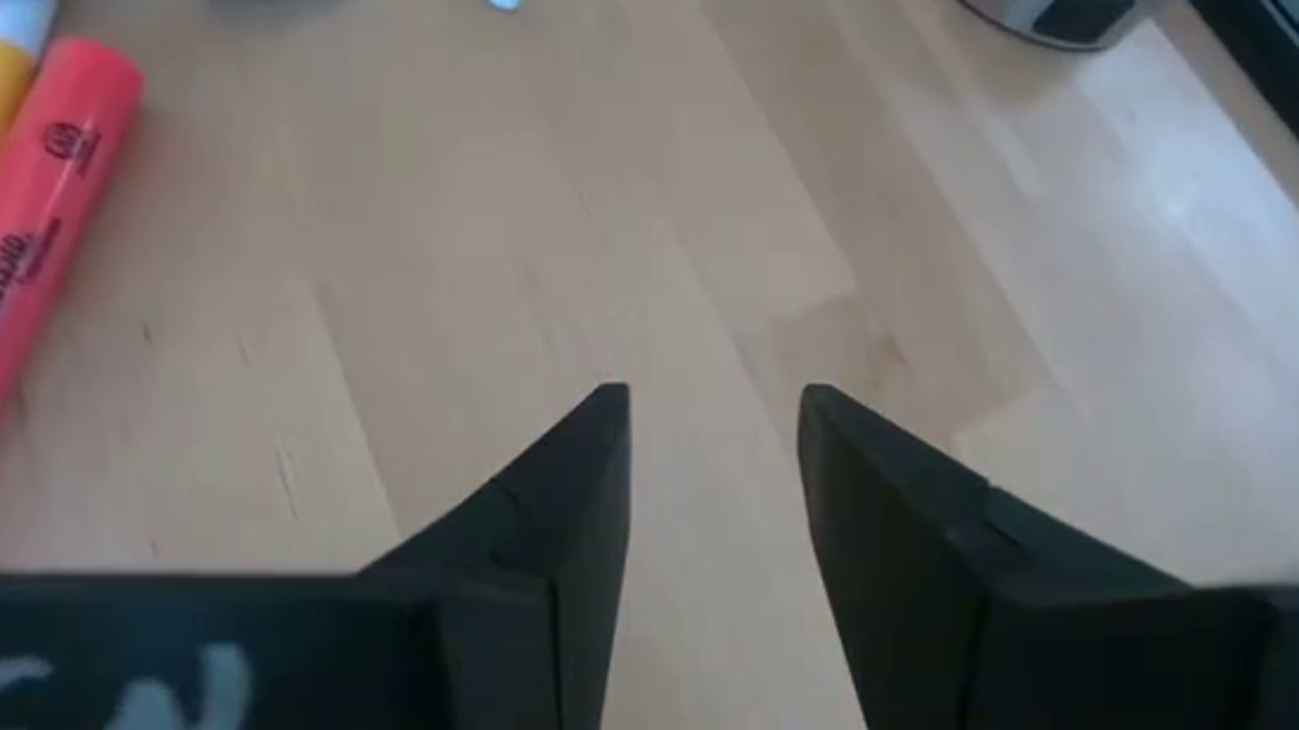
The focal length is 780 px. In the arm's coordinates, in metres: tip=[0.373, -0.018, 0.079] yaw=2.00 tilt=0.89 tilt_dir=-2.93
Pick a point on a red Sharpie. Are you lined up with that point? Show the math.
Red Sharpie: at (1, 316)
Spot straight below the gripper: (607, 545)
Gap right in the picture ≈ -0.121 m
Gap up in the picture ≈ 0.030 m
Picture right, in the arm's axes = (cos(yaw), sin(yaw)) = (cos(2.00), sin(2.00)) = (-0.416, 0.909)
Picture up, in the arm's axes = (-sin(yaw), cos(yaw)) = (-0.909, -0.416)
Move = gap right × picture right + gap up × picture up = -0.121 × (-0.416, 0.909) + 0.030 × (-0.909, -0.416) = (0.023, -0.122) m
New position = tip + move = (0.373, -0.018) + (0.023, -0.122) = (0.396, -0.140) m
Distance to move = √(0.023² + (-0.122)²) = 0.124 m
Lined up (within 0.02 m)? 0.124 ≥ 0.02, so no
